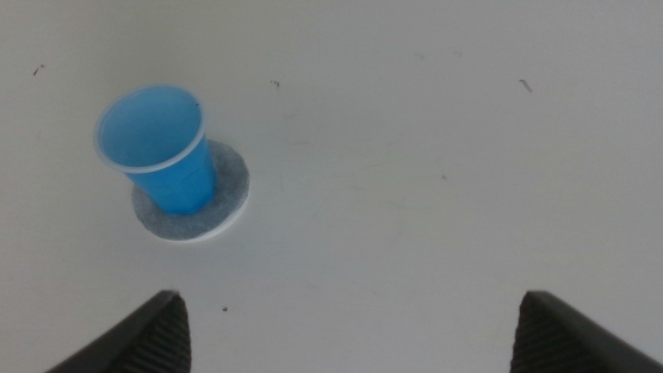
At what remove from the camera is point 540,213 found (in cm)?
38.4

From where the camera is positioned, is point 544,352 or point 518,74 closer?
point 544,352

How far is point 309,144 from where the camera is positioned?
0.43m

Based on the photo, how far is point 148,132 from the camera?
360 millimetres

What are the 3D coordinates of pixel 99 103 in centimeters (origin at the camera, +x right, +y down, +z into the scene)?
(-20.4, -7.4, 47.2)

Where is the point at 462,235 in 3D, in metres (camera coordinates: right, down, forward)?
(0.091, 0.034, 0.378)

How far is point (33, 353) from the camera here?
35.2 centimetres

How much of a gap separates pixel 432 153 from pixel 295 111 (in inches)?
4.70

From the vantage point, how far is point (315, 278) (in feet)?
1.21

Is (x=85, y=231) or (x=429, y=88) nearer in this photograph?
(x=85, y=231)

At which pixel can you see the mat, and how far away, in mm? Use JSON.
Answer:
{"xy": [221, 197], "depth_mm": 401}

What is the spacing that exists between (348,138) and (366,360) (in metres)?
0.18

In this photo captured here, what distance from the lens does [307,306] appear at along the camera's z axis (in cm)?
35.6

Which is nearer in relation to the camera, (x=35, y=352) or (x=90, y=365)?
(x=90, y=365)

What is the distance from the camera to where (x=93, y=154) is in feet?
1.44

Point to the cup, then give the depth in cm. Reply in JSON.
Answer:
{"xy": [159, 147], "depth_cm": 36.3}

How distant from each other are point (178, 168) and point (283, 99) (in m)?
0.15

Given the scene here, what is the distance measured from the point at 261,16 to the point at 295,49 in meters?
0.06

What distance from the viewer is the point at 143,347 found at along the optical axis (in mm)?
92
